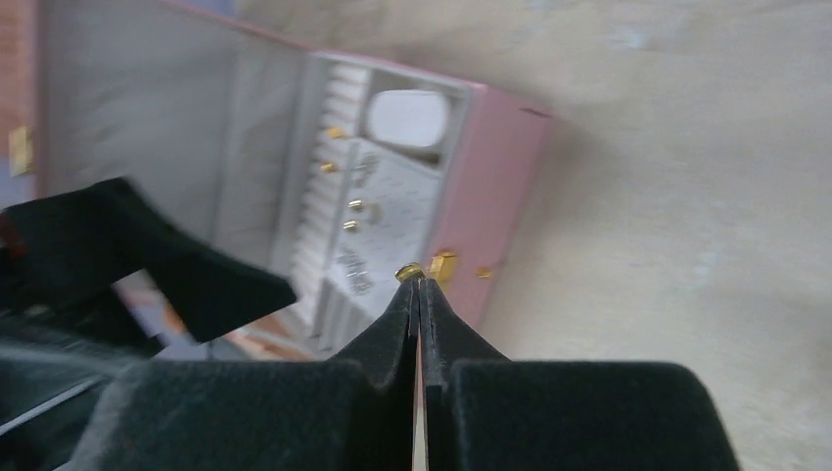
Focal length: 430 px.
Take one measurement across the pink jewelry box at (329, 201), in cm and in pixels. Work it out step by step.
Actual span ~ 32.1 cm
Opposite edges: (31, 123), (508, 249)
Span in the image = sqrt((508 - 31)**2 + (249 - 123)**2) = 493 px
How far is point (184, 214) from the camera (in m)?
0.342
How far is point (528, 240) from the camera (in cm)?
29.3
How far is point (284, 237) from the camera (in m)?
0.377
